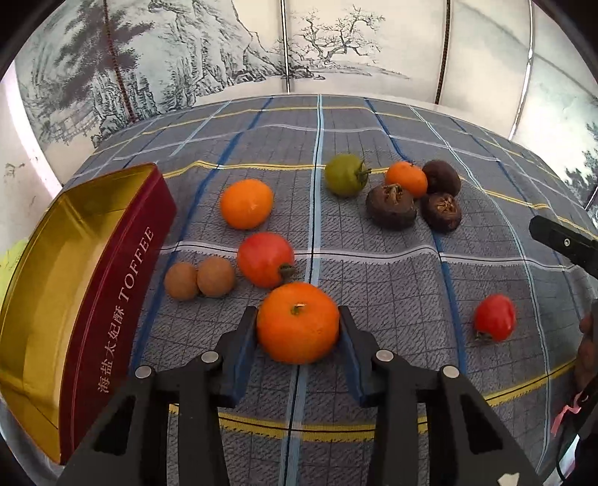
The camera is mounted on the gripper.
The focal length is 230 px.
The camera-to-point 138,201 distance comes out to 5.2 inches.
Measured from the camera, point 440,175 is 6.5 inches away.
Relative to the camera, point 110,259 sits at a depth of 4.1 inches.
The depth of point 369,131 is 11.1 inches.
